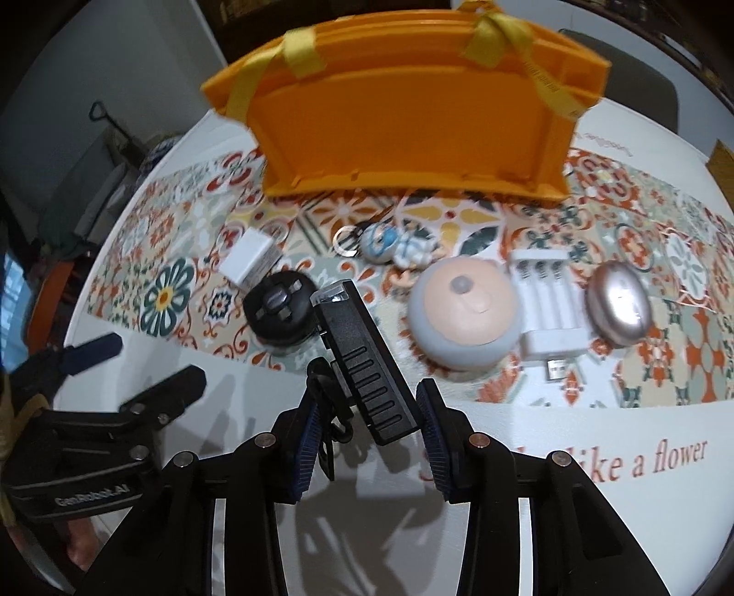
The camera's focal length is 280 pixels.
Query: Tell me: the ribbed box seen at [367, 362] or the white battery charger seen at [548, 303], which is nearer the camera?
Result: the ribbed box
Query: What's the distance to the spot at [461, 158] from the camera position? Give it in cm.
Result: approximately 19.5 cm
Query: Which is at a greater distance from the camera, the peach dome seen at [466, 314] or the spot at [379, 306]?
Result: the spot at [379, 306]
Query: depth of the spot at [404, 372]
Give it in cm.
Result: approximately 17.3 cm
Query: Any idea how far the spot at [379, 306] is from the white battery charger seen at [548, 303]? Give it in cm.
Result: approximately 11.8 cm
